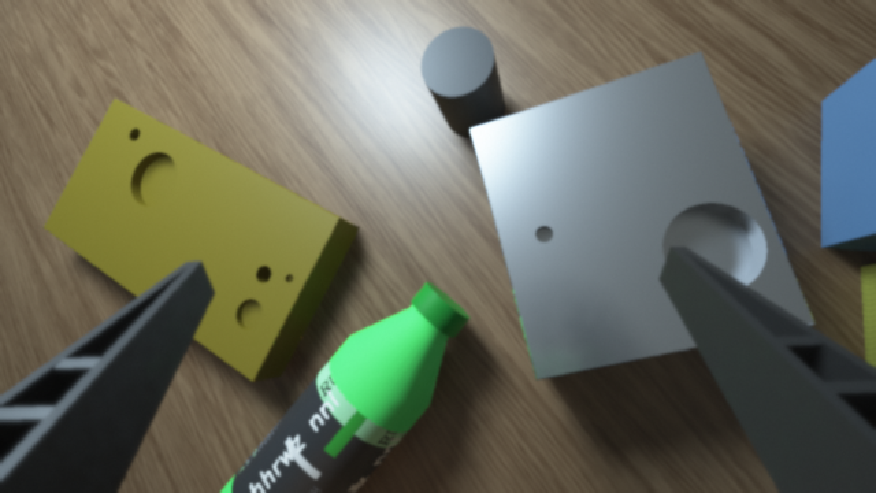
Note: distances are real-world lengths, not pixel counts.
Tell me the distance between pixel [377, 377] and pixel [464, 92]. ~146 millimetres
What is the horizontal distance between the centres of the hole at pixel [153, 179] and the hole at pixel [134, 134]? ~41 millimetres
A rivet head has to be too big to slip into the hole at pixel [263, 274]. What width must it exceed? ~11 millimetres
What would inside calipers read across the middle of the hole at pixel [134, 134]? ~10 millimetres
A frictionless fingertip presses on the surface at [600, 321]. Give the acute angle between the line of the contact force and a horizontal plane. ~90 deg
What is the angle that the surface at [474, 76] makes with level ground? ~0 deg
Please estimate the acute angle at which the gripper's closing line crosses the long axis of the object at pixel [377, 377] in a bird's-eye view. ~47 deg
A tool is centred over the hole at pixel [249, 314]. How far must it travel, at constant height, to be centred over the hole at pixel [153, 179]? ~125 millimetres
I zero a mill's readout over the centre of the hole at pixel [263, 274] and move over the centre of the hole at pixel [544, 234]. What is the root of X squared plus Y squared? ~166 millimetres
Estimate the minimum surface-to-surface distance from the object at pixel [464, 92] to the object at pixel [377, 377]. ~93 millimetres
